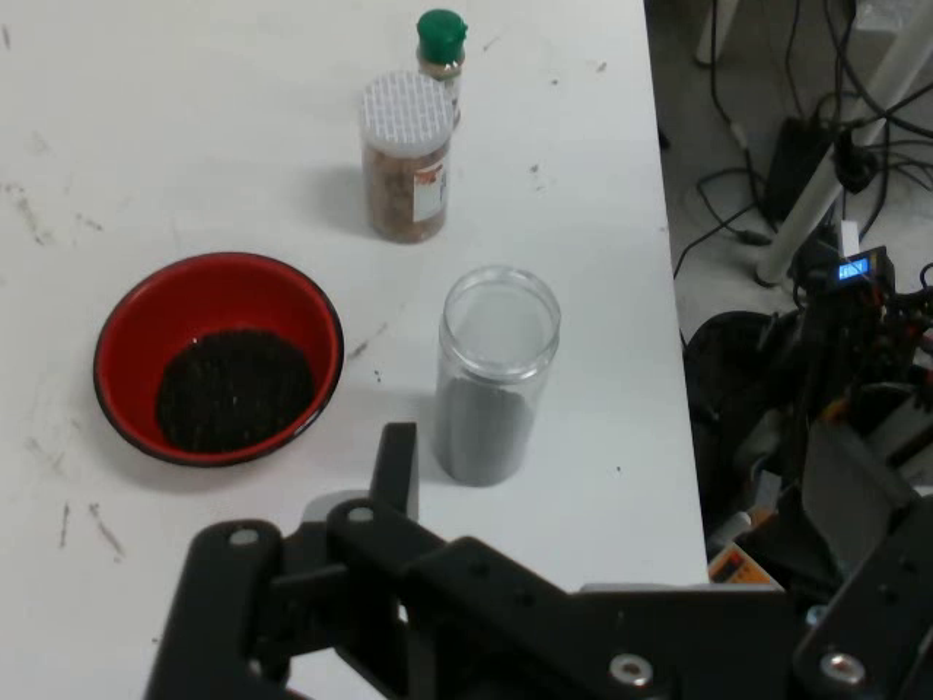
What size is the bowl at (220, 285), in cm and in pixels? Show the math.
Physical size ≈ 15.7 cm
Edge pixels: (95, 359), (343, 359)
Apparent size = 343 - 95 = 248 px
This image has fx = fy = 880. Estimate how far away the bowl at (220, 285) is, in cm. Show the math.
Distance = focal length × physical size / apparent size = 880 × 15.7 / 248 = 55.7 cm
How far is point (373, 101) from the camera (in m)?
0.600
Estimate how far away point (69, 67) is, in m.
0.754
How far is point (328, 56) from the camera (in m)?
0.779
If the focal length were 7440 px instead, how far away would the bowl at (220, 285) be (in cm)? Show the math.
Distance = focal length × physical size / apparent size = 7440 × 15.7 / 248 = 471.0 cm
